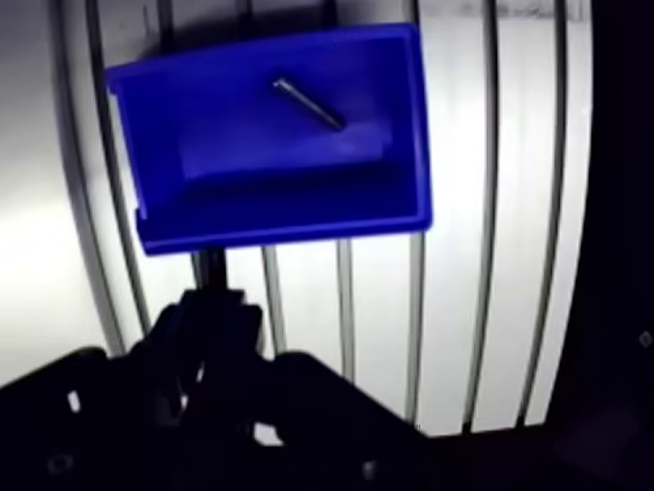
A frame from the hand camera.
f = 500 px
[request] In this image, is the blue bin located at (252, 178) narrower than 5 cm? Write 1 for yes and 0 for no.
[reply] 0
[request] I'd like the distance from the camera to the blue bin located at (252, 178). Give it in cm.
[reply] 31.1 cm
